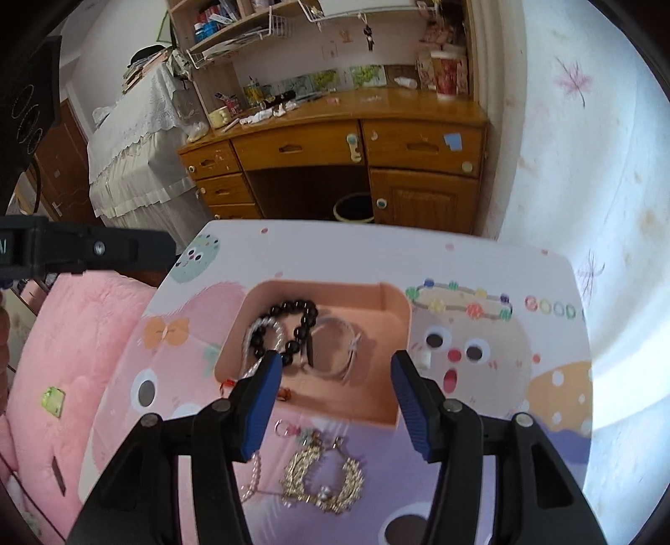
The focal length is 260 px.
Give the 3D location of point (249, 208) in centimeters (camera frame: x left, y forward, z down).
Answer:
(37.7, 103.3, -34.9)

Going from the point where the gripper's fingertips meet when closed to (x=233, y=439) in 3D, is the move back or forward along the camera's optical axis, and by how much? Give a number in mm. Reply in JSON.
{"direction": "back", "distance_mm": 66}

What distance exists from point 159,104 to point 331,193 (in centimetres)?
104.6

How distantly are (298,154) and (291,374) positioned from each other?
71.9cm

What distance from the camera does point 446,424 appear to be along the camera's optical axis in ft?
0.22

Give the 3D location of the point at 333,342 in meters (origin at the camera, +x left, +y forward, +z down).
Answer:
(0.004, 0.266, 0.057)

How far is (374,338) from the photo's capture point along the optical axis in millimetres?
259

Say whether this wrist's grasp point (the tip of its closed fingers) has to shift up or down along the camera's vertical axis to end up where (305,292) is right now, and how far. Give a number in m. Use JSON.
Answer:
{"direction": "up", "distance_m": 0.032}

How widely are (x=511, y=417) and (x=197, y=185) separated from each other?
4.305ft

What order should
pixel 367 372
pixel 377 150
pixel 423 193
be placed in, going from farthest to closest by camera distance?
pixel 423 193, pixel 377 150, pixel 367 372

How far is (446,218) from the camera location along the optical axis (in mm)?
743

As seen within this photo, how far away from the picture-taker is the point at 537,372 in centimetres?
19.5

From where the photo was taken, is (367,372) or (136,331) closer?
(367,372)

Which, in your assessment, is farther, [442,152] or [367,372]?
[442,152]

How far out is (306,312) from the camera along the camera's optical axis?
255 millimetres

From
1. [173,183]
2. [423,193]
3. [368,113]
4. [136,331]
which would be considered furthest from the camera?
[173,183]

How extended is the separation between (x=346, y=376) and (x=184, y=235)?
4.150ft

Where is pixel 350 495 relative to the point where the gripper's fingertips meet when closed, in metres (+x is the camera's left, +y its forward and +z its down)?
(-0.011, 0.037, 0.140)

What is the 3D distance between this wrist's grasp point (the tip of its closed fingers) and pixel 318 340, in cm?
14.4

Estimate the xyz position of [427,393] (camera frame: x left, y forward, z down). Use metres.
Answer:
(-0.033, 0.083, 0.037)

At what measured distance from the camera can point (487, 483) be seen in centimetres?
14.7

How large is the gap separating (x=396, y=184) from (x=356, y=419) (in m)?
0.69

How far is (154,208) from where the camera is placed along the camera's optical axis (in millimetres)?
1101

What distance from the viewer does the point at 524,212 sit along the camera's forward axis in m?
0.31

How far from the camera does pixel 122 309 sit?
573 millimetres

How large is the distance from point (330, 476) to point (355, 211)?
1.07 metres
